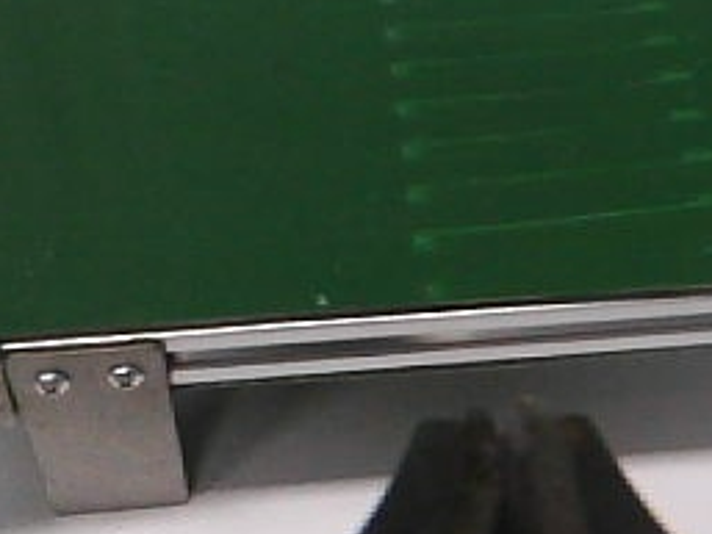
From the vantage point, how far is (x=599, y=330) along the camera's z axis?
0.320 metres

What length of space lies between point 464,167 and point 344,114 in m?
0.035

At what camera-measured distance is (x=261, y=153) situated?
34.3 centimetres

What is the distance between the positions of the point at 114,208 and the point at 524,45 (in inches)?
4.66

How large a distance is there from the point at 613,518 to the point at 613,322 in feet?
0.738

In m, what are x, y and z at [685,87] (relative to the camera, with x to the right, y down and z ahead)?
(0.088, -0.048, 0.357)

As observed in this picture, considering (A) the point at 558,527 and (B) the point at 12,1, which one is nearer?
(A) the point at 558,527

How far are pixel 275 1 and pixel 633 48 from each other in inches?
3.94

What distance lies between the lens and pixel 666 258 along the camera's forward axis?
12.59 inches

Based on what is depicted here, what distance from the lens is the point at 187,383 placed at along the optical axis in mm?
324

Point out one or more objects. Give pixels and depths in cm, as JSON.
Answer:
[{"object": "belt", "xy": [447, 120], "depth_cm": 35.0}]

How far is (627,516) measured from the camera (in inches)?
3.83

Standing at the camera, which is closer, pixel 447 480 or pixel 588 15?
pixel 447 480

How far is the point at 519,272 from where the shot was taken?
31.8cm

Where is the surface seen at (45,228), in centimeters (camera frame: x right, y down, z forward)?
(-7.2, -0.9, 32.8)

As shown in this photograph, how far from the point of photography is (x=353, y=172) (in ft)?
1.111

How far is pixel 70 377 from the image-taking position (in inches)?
12.36

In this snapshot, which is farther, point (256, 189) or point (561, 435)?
point (256, 189)
